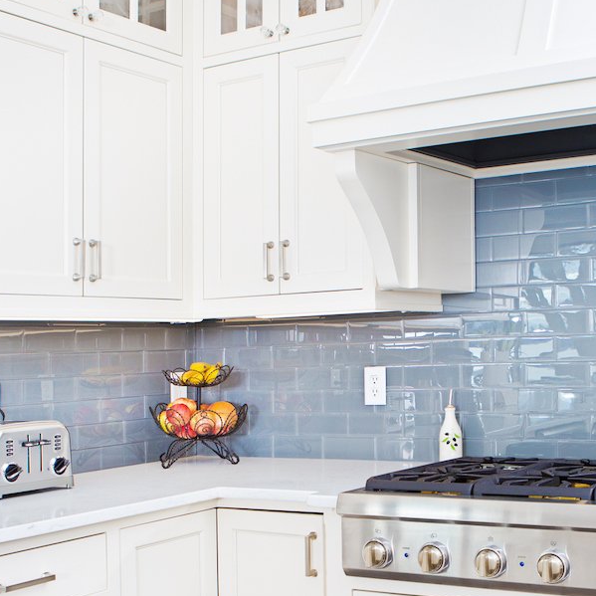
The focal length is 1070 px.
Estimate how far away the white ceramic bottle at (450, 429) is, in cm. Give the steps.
Edges: (451, 390), (451, 459)
Actual span ≈ 20.1 cm
Span in pixels = 459 - 390 = 69 px
Distance from the camera = focal length · actual span / span in pixels = 1070 · 20.1 / 69 = 311.7 cm
